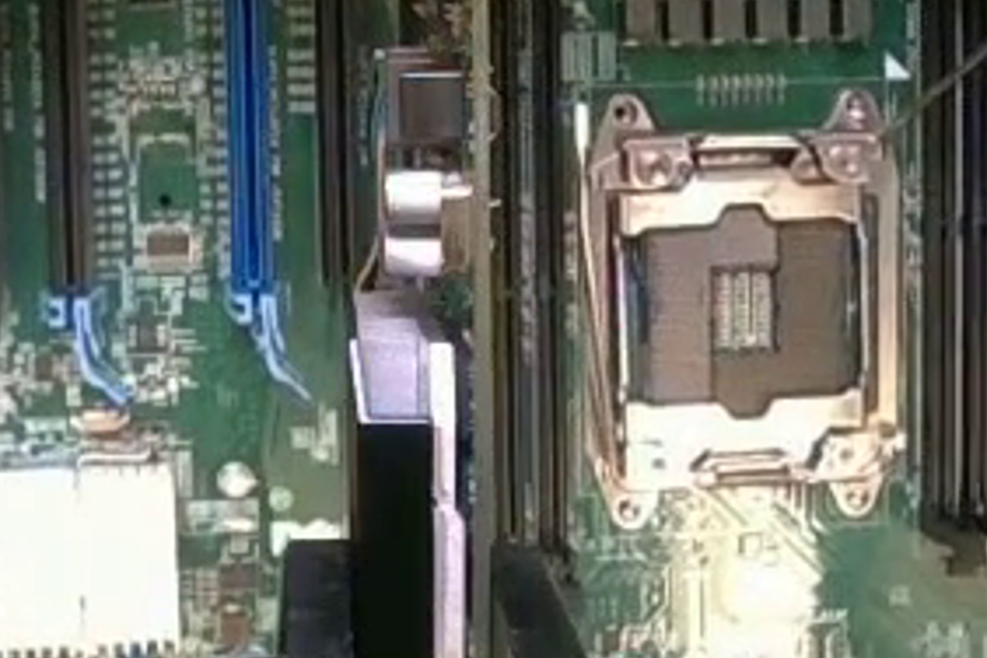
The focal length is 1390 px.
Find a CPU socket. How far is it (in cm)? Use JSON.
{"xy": [740, 267], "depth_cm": 32.3}
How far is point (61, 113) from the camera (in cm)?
31.1
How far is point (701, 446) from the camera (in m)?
0.324
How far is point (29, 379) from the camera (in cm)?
31.6
